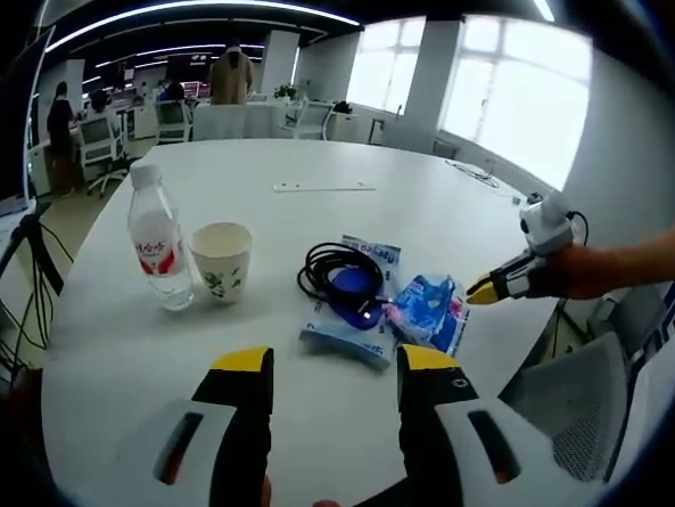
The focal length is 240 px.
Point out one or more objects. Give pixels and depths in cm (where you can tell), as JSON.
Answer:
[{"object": "grey mesh chair", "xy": [579, 417]}, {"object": "blue tissue pack", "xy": [429, 309], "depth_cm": 29.3}, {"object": "paper cup", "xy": [221, 260], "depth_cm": 22.2}, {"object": "coiled black cable", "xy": [342, 274]}, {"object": "clear water bottle", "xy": [156, 240]}, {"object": "round white table", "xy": [306, 452]}]

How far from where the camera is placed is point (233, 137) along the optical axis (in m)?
1.005

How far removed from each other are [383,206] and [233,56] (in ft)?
8.544

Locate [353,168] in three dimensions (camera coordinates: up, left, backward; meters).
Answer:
(0.298, -0.056, -0.804)

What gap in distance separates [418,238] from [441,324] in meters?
0.249

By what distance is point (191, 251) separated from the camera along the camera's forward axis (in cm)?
21.7

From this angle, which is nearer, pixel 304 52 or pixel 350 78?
pixel 350 78

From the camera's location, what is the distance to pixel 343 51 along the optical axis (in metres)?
3.775

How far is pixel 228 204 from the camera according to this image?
457mm

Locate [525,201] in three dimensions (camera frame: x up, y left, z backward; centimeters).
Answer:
(34.8, -130.9, -126.7)

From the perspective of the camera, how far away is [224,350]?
0.219 m

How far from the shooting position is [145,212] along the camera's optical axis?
6.44 inches

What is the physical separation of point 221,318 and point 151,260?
0.106m

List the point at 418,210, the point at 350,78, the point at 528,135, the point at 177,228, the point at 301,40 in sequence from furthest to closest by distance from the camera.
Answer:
the point at 301,40, the point at 350,78, the point at 528,135, the point at 418,210, the point at 177,228

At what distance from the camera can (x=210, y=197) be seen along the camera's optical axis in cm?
46.4

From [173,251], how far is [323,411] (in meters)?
0.212

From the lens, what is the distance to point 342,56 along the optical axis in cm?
385.4

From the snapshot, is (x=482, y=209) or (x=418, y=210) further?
(x=482, y=209)
